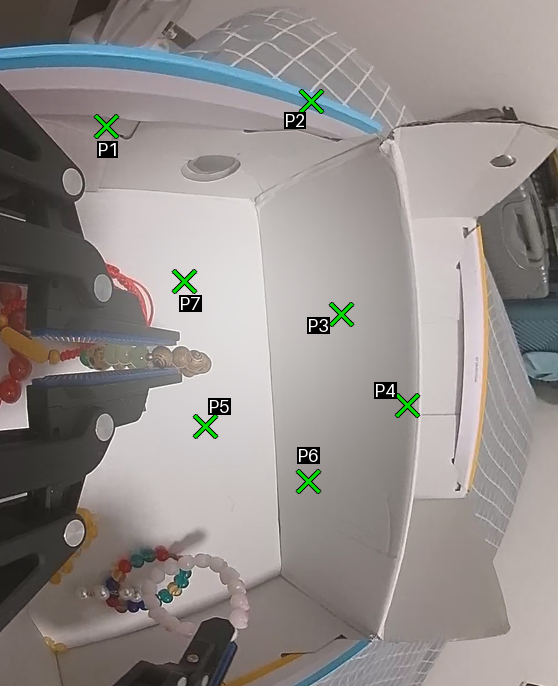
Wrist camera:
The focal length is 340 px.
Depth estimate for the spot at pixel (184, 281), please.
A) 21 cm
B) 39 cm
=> A
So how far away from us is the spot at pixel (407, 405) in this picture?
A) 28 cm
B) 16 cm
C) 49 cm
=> B
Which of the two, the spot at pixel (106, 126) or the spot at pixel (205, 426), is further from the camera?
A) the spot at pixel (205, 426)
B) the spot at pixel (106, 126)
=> A
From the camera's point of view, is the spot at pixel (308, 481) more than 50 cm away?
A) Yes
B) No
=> B
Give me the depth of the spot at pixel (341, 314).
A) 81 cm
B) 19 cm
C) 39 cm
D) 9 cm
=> B
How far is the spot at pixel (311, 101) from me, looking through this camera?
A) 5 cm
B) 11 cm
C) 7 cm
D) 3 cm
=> B
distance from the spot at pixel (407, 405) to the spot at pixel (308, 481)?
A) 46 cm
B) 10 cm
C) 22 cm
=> B
